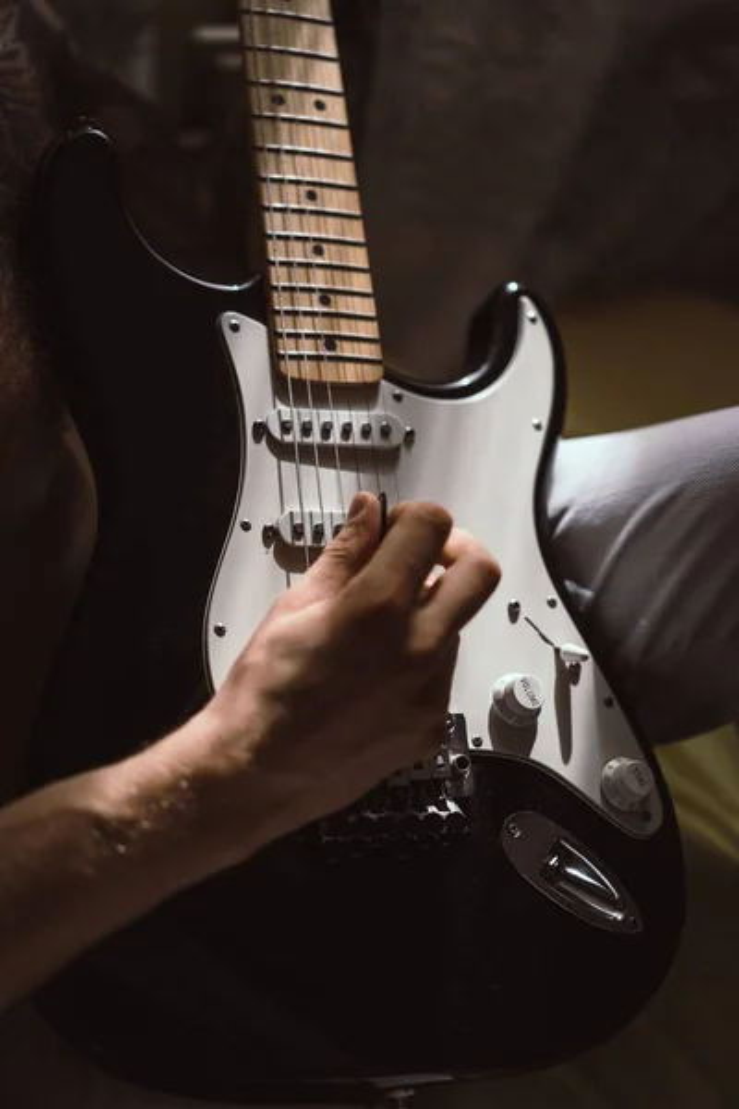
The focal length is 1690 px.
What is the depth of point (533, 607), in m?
0.832
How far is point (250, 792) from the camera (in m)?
0.655
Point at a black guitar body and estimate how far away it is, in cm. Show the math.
Location: (279, 914)
Opposite edges: (50, 159), (427, 1076)
Size in the image = sqrt((427 - 50)^2 + (1076 - 159)^2) = 991 px
True size: about 43.7 cm
Distance from the camera = focal length * true size / size in the image = 1690 * 43.7 / 991 = 74.5 cm
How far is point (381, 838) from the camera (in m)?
0.740
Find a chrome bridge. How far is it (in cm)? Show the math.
Location: (407, 808)
Opposite edges: (327, 862), (472, 764)
Size in the image = sqrt((472 - 327)^2 + (862 - 764)^2) = 175 px
True size: about 7.7 cm
Distance from the camera = focal length * true size / size in the image = 1690 * 7.7 / 175 = 74.4 cm
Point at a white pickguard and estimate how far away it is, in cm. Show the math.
Location: (483, 505)
Opposite edges: (235, 316), (660, 819)
Size in the image = sqrt((660 - 235)^2 + (819 - 316)^2) = 659 px
True size: about 32.5 cm
Distance from the camera = focal length * true size / size in the image = 1690 * 32.5 / 659 = 83.3 cm
